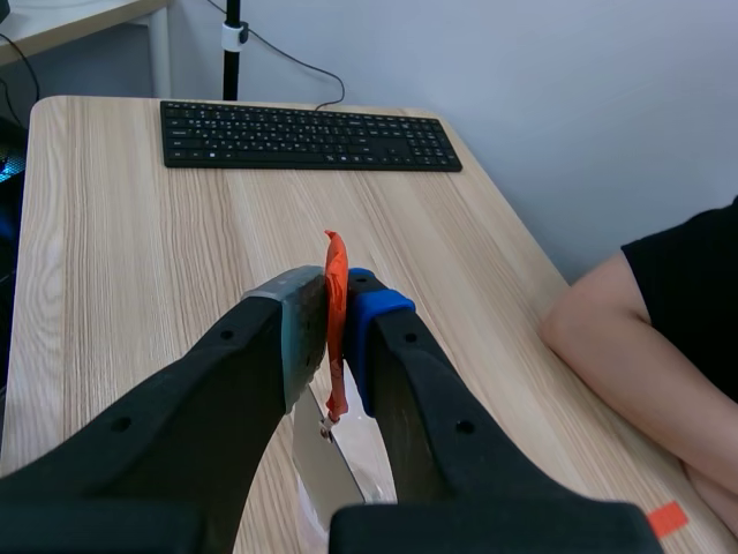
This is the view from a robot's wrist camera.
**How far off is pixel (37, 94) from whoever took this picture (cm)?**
around 87 cm

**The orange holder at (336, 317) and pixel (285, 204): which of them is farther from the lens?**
pixel (285, 204)

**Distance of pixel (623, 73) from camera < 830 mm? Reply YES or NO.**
YES

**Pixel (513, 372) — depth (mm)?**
around 482 mm

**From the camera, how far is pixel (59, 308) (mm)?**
around 392 mm

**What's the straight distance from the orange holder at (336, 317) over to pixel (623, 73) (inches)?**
around 28 in

